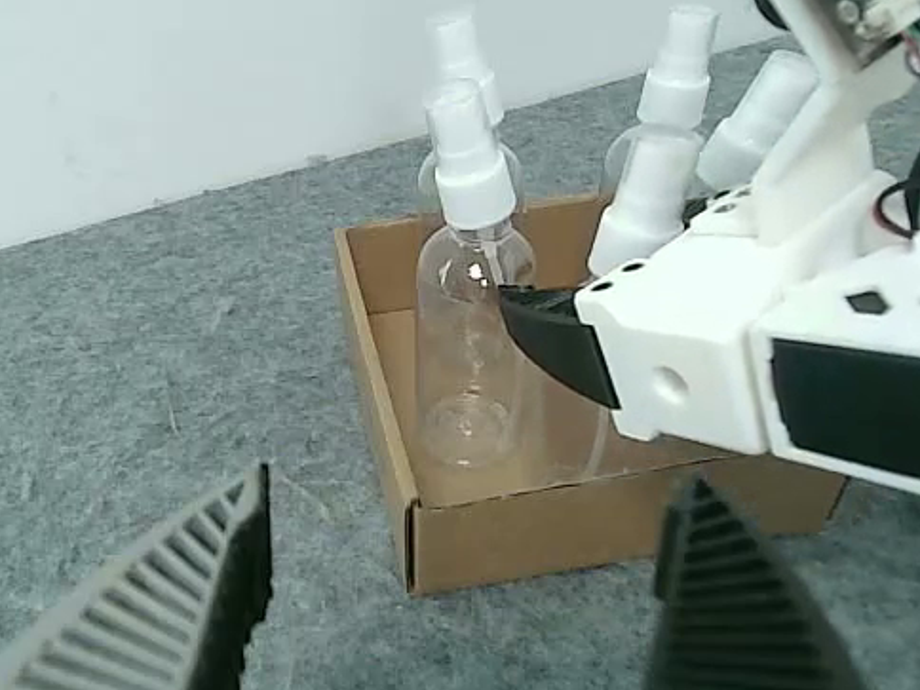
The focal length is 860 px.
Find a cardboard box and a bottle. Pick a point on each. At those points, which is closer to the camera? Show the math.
Cardboard box: at (481, 525), depth ≈ 26.9 cm
Bottle: at (476, 396), depth ≈ 31.8 cm
Comparison: 26.9 < 31.8
Closer to the camera: cardboard box
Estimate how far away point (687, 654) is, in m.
0.09
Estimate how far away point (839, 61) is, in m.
0.15
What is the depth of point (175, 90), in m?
0.47
